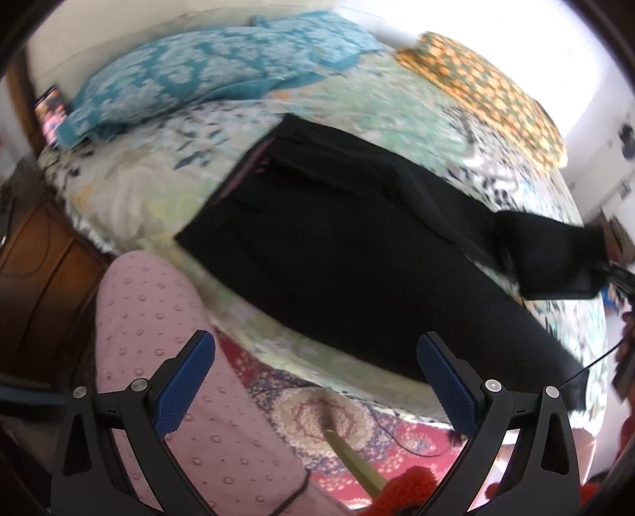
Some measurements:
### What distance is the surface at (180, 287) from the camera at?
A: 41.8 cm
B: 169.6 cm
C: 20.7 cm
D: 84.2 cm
C

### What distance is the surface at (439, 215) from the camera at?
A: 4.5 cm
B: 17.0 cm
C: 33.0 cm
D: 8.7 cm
C

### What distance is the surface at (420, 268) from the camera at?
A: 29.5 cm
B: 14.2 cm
A

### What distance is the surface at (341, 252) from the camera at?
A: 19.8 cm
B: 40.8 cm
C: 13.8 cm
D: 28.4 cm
D

